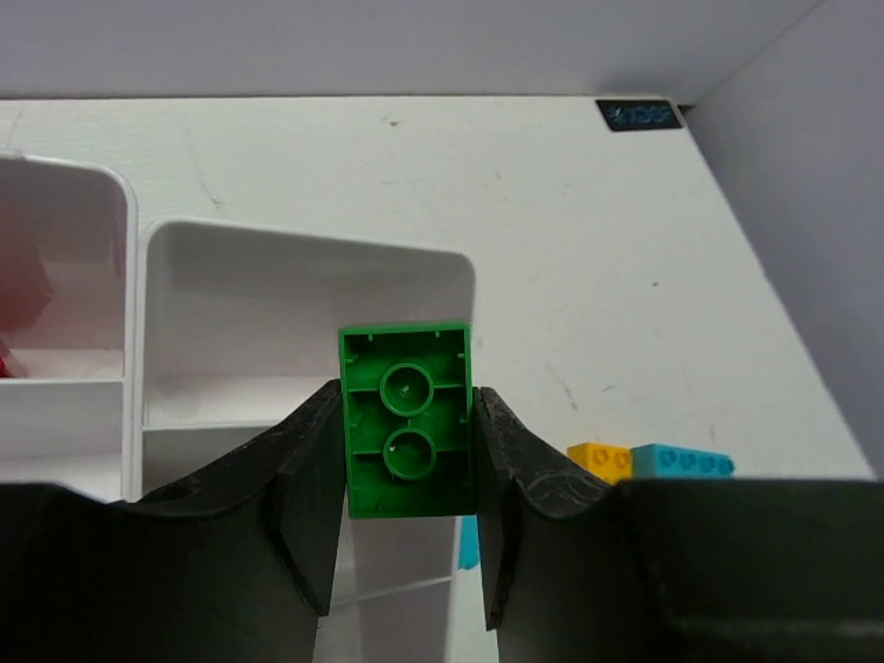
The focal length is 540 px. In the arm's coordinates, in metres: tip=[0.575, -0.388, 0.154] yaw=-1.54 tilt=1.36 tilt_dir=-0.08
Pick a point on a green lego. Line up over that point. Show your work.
Green lego: pixel (406, 386)
Where the gripper would land: (412, 397)
Error right in the image ≈ -0.006 m
Error up in the image ≈ -0.002 m
Image right, in the arm's axes = (cos(yaw), sin(yaw)) = (cos(-1.54), sin(-1.54)) = (0.031, -1.000)
Image up, in the arm's axes = (-sin(yaw), cos(yaw)) = (1.000, 0.031)
Move = error right × image right + error up × image up = -0.006 × (0.031, -1.000) + (-0.002) × (1.000, 0.031) = (-0.002, 0.006) m
New position = tip + move = (0.575, -0.388) + (-0.002, 0.006) = (0.573, -0.382) m
Distance to move = √((-0.002)² + 0.006²) = 0.006 m
Lined up to begin with (within 0.02 m)? 0.006 < 0.02, so yes
